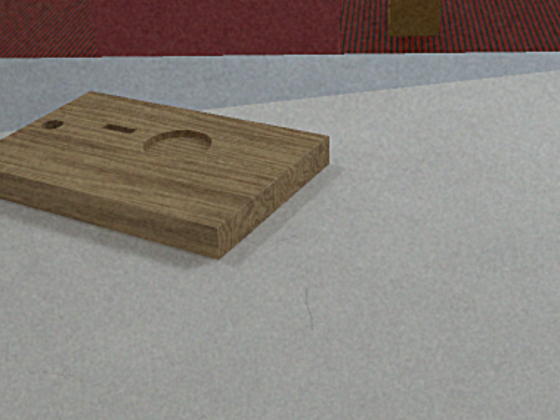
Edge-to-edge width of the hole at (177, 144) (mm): 31
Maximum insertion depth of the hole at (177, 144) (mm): 3
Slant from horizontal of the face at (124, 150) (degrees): 0
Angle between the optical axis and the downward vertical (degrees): 62
